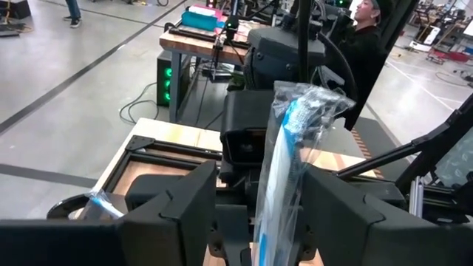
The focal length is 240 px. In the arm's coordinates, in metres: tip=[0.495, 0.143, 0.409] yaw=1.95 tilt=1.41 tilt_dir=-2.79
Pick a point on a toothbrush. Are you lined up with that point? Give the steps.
Toothbrush: at (284, 147)
Spot straight below the gripper: (259, 176)
Error right in the image ~ 0.005 m
Error up in the image ~ -0.005 m (measured parallel to the ground, though from here the point appears above the landing spot)
Image right, in the arm's axes = (cos(yaw), sin(yaw)) = (cos(1.95), sin(1.95)) = (-0.370, 0.929)
Image up, in the arm's axes = (-sin(yaw), cos(yaw)) = (-0.929, -0.370)
Move = error right * image right + error up * image up = 0.005 * (-0.370, 0.929) + (-0.005) * (-0.929, -0.370) = (0.003, 0.006) m
Goal = tip + move = (0.495, 0.143) + (0.003, 0.006) = (0.498, 0.149) m
Length of the move = sqrt(0.003**2 + 0.006**2) = 0.007 m
Lined up (within 0.02 m)? 0.007 < 0.02, so yes
